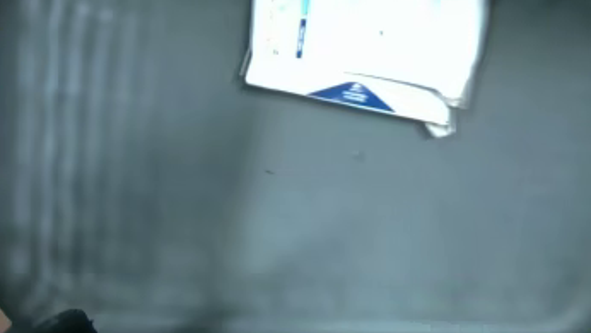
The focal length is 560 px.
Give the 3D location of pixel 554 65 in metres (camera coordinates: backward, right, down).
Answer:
(-0.296, 0.147, -0.057)

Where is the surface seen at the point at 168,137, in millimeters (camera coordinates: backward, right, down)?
(-301, -64, -15)

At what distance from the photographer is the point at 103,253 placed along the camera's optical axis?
31.3cm

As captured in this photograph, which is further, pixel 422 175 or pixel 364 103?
pixel 422 175

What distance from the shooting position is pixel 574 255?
0.322 meters

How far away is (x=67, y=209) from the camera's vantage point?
1.006 feet

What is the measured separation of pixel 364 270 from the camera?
318 millimetres

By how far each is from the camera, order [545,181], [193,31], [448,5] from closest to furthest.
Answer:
[448,5] < [193,31] < [545,181]

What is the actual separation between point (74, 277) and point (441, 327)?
0.672ft

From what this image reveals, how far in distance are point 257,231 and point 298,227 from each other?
0.022 metres

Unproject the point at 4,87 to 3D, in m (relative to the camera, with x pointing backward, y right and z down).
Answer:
(-0.286, -0.136, -0.038)

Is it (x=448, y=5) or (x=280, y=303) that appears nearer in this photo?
(x=448, y=5)

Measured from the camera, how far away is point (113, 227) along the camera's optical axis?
12.21 inches

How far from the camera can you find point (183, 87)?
0.296 metres

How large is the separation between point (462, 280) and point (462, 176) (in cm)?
6.3

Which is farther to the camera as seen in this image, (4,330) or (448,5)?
(4,330)

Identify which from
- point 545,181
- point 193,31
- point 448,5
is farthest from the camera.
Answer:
point 545,181

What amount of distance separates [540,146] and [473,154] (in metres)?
0.041

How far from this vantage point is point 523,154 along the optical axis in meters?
0.307

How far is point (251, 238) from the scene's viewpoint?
12.32 inches

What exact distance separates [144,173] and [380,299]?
0.147 m

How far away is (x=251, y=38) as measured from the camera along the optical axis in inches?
10.61

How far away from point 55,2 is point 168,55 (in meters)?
0.056
